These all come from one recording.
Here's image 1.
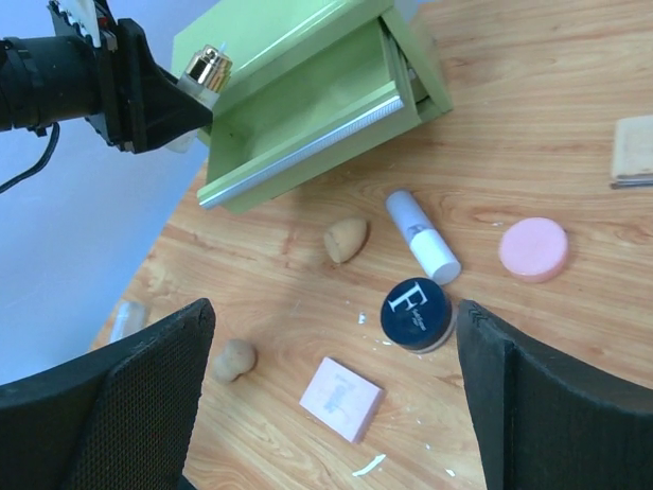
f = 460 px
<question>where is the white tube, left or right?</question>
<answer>right</answer>
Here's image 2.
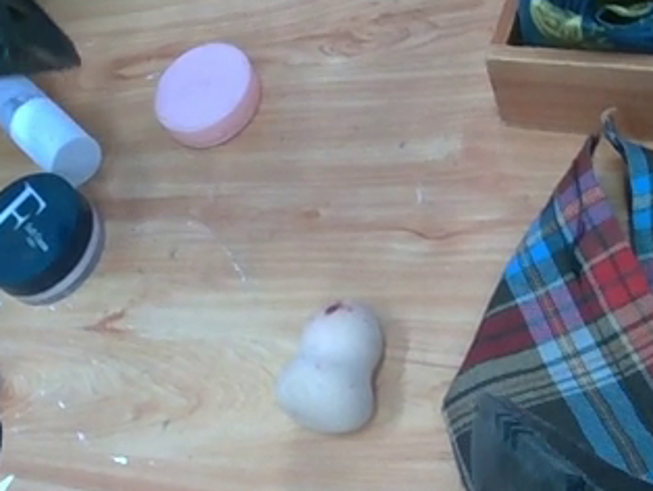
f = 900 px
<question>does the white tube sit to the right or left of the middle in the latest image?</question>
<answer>left</answer>
